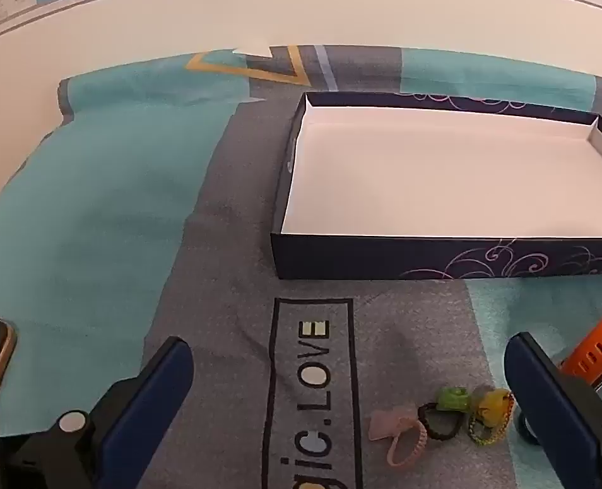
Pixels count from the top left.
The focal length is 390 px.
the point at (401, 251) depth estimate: 186 millimetres
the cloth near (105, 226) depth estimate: 252 millimetres
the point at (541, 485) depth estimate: 113 millimetres
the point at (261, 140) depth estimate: 316 millimetres
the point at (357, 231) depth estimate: 230 millimetres
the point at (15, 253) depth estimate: 235 millimetres
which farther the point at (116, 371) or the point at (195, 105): The point at (195, 105)
